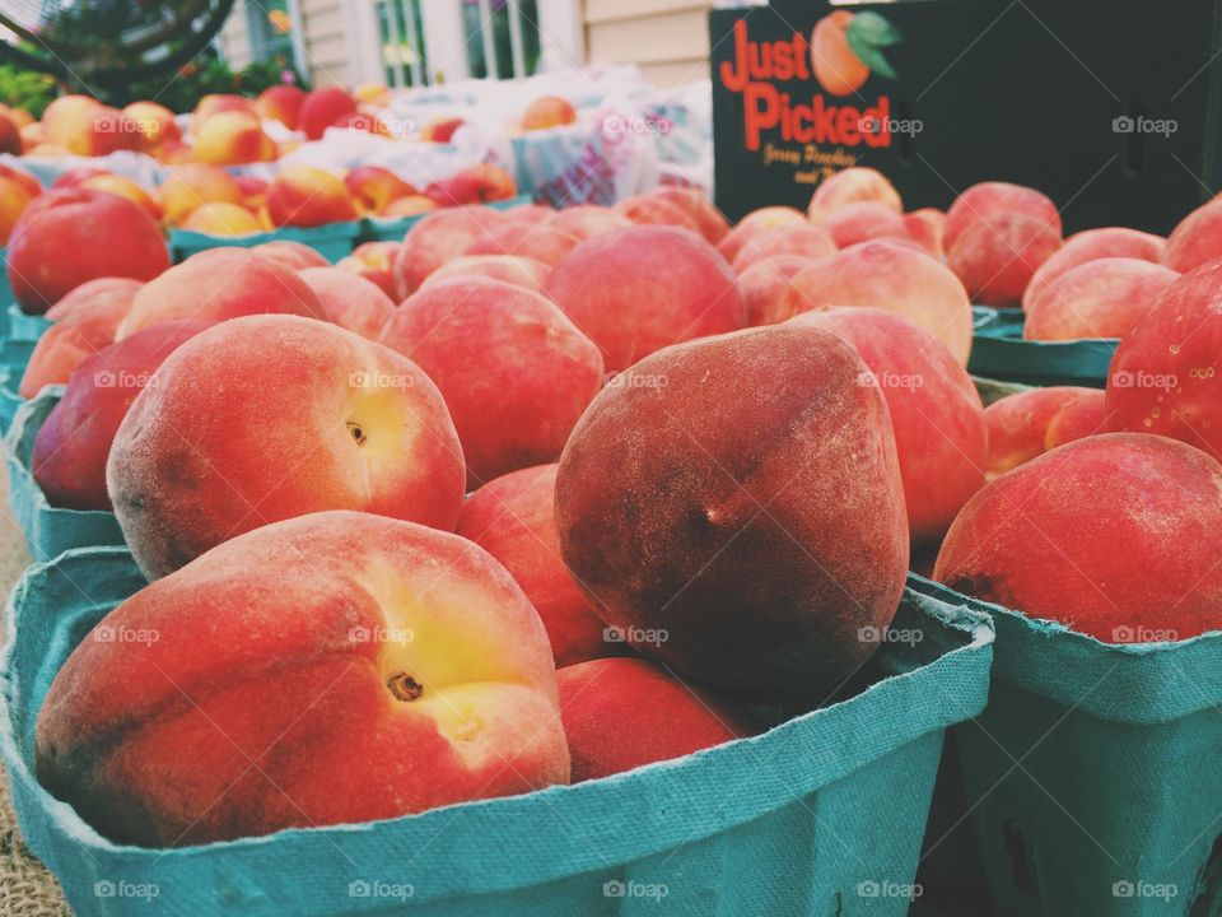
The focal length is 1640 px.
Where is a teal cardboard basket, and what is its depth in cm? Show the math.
Position in the image: (309, 236)
Endpoints: (169, 243), (358, 236)
Size in pixels = √((358 − 169)² + (243 − 236)²) = 189 px
True size ≈ 12.5 cm
Depth = focal length × true size / size in pixels = 1640 × 12.5 / 189 = 108.5 cm
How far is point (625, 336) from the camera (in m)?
0.64
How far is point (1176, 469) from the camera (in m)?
0.51
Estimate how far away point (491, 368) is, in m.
0.58
